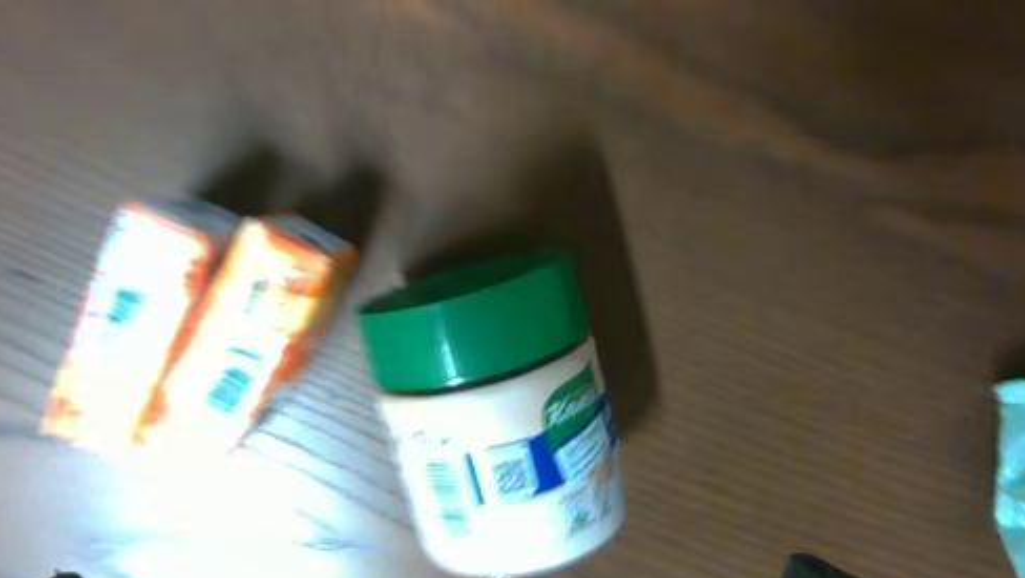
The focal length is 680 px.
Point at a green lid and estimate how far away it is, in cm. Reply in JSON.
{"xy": [479, 322], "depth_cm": 17.4}
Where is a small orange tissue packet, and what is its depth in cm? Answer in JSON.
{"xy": [166, 238], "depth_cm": 18.5}
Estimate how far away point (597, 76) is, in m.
0.218
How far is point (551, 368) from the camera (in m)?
0.179
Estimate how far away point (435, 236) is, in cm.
23.3
